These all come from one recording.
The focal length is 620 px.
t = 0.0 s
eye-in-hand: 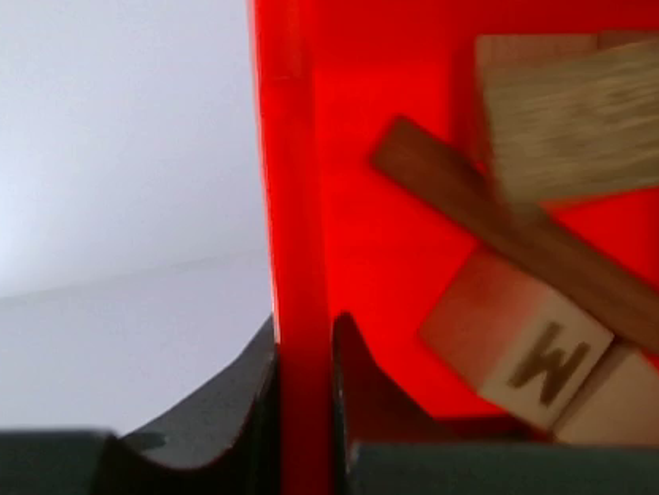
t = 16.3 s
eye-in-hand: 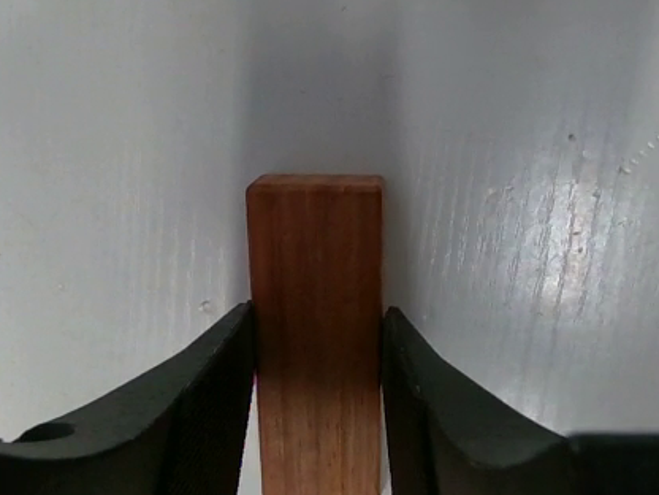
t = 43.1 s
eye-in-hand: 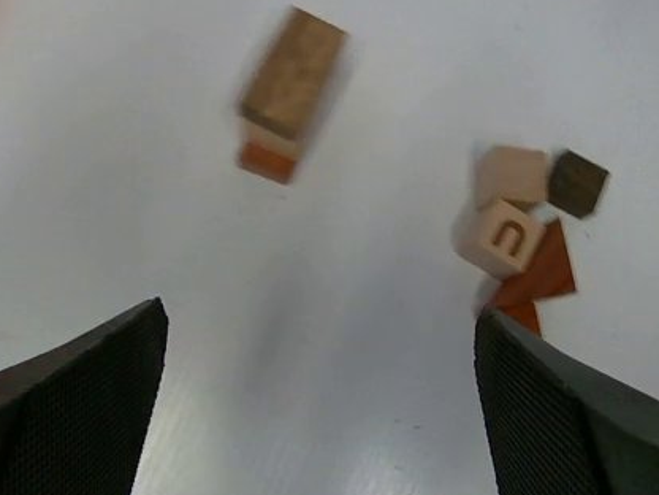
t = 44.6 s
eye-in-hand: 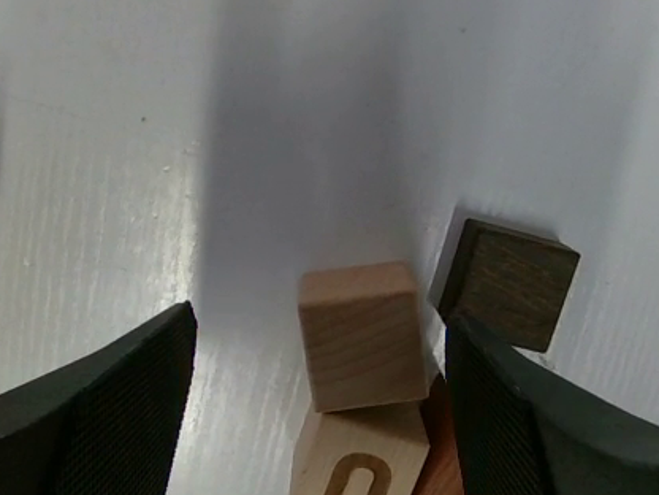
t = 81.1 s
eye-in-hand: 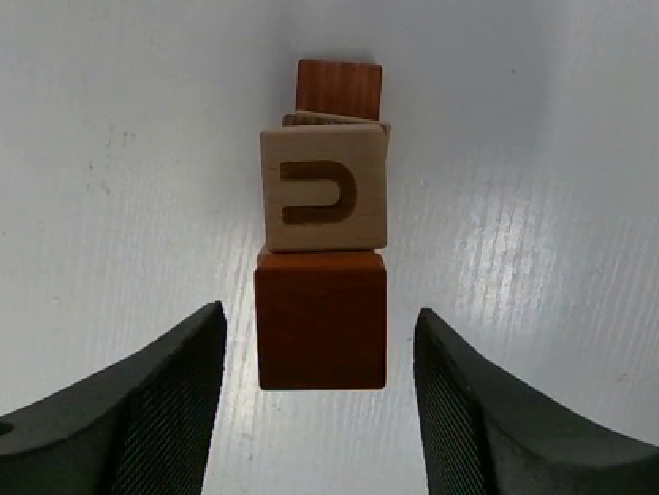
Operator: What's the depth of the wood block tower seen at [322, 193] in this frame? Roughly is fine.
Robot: It's 15 cm away.
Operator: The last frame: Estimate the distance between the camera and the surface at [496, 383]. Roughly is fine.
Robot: The camera is 10 cm from the surface at [496, 383].
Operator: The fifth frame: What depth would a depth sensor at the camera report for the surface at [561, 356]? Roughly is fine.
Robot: Approximately 25 cm.
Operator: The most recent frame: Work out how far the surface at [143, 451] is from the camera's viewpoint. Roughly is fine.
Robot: That's 9 cm.
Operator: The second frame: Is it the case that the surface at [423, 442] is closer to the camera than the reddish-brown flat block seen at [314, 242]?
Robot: yep
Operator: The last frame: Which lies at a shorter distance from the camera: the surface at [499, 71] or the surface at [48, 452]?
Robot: The surface at [48, 452] is closer to the camera.
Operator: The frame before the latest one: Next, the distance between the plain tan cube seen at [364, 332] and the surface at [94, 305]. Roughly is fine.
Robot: It's about 8 cm.
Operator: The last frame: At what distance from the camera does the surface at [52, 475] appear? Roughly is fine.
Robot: Depth: 6 cm.
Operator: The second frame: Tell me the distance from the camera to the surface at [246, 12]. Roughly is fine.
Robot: Estimated at 14 cm.
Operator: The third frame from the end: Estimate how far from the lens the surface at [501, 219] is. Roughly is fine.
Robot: It's about 32 cm away.
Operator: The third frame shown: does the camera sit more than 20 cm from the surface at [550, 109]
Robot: yep
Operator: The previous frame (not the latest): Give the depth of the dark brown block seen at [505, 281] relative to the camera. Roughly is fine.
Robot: I'd estimate 17 cm.
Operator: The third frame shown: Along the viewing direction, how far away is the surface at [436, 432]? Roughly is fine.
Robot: 33 cm or so.
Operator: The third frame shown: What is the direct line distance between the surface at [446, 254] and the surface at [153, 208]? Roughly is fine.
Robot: 16 cm or so.
